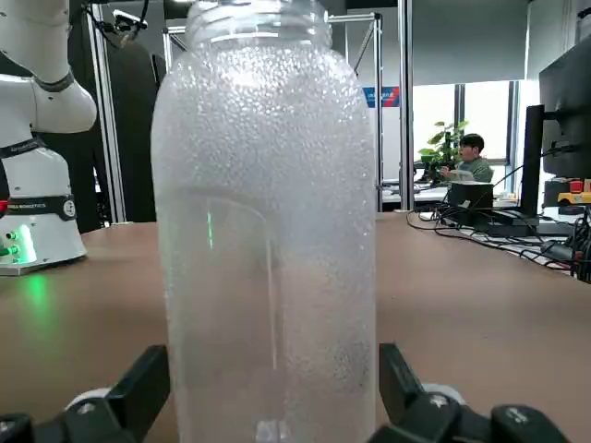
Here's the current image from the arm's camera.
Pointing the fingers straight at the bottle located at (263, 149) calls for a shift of 0 centimeters left and 8 centimeters up.
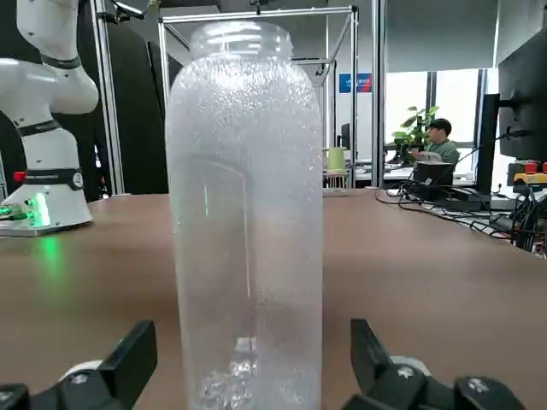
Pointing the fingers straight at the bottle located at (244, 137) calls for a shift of 1 centimeter left and 9 centimeters up.
